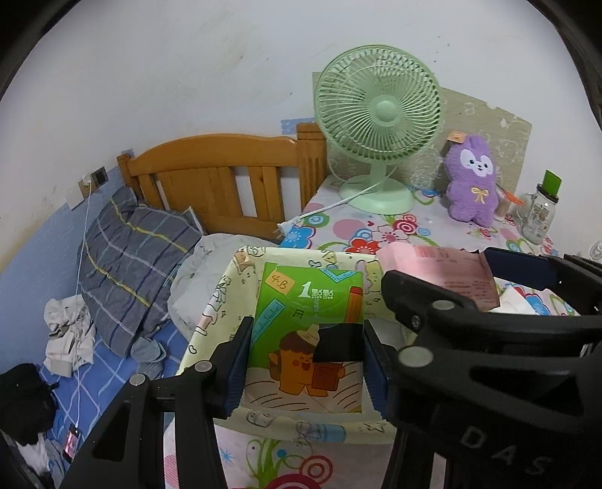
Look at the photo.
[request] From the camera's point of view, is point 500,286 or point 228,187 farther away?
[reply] point 228,187
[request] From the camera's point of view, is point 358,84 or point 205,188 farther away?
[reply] point 205,188
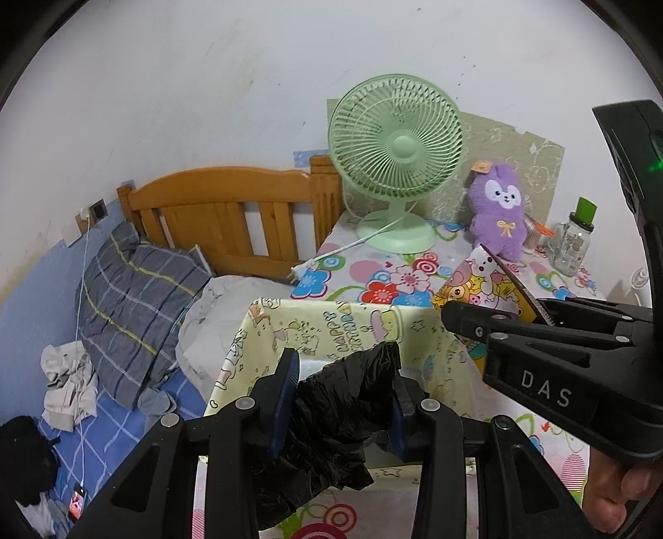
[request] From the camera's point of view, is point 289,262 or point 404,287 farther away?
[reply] point 289,262
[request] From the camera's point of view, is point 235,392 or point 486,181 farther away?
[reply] point 486,181
